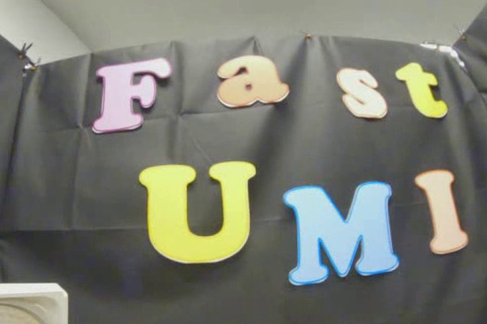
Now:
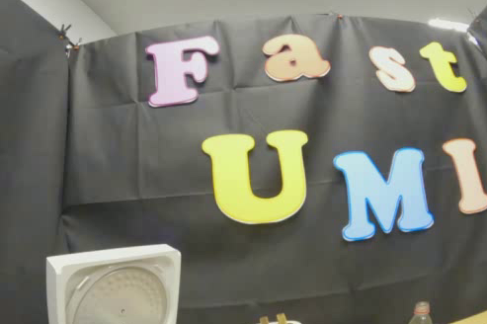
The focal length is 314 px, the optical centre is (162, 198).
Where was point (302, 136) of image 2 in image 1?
[250, 169]
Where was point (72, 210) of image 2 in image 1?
[7, 236]
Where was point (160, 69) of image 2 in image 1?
[108, 93]
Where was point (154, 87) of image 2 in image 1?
[99, 112]
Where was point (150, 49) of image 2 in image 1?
[101, 72]
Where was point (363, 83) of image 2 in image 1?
[326, 109]
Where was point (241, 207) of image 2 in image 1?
[176, 245]
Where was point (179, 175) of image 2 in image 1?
[114, 206]
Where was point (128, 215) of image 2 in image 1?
[60, 246]
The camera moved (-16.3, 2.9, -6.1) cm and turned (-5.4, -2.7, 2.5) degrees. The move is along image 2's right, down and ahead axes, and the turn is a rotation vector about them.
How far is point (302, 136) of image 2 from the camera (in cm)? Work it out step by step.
Match in image 1: (250, 169)
Lens distortion: too large to triangulate
Depth by eye ~ 94.3 cm
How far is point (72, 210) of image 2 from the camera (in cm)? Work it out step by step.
Match in image 1: (7, 236)
Lens distortion: too large to triangulate
Depth by eye ~ 111.6 cm
